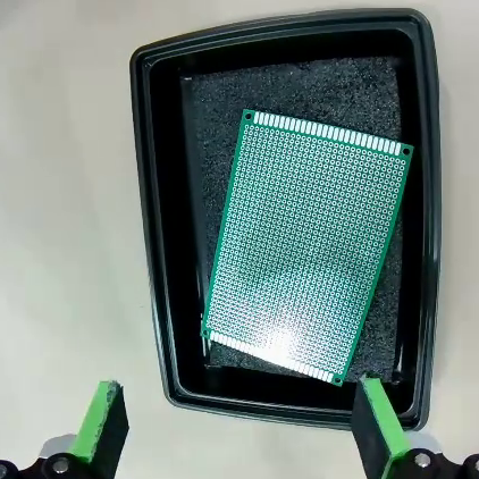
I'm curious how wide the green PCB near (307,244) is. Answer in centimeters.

Maybe 7.9 centimeters.

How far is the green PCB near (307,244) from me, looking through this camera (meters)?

0.189 meters or so.

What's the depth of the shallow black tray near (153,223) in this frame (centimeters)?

Maybe 19.8 centimeters.

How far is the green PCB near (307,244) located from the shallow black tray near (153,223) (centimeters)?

Roughly 7.5 centimeters in a straight line.

